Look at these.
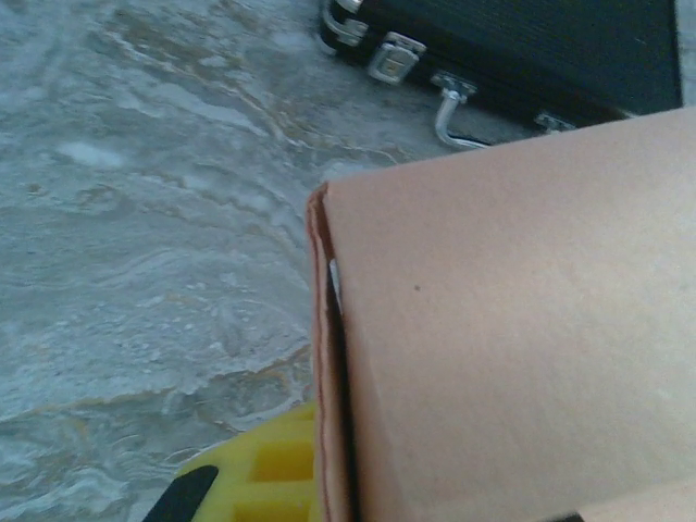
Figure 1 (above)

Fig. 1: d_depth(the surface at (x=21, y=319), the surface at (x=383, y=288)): 0.16 meters.
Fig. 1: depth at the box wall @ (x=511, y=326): 0.06 meters.
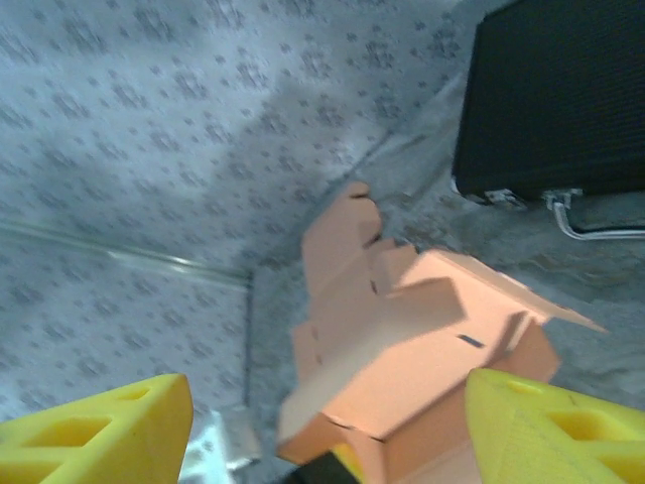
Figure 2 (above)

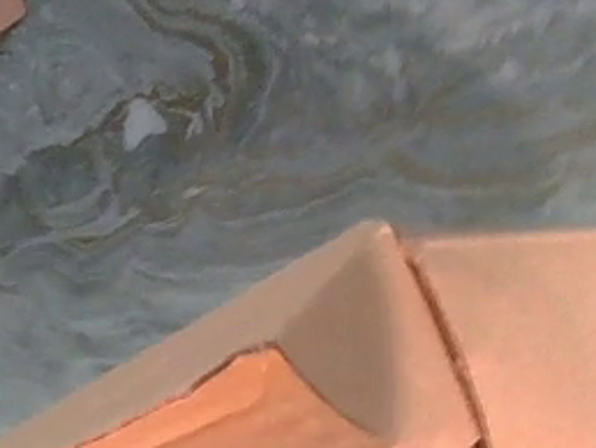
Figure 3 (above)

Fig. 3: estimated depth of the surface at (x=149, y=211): 0.33 meters.
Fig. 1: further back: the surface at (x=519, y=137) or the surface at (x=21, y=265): The surface at (x=519, y=137).
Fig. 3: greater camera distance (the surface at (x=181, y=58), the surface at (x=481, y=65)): The surface at (x=181, y=58).
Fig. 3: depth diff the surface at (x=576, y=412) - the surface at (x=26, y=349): -0.21 meters.
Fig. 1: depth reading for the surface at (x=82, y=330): 0.22 meters.
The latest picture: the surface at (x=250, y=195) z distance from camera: 0.30 meters.
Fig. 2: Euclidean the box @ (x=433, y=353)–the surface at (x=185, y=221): 0.62 meters.
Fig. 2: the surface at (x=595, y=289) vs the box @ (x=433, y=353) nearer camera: The box @ (x=433, y=353).
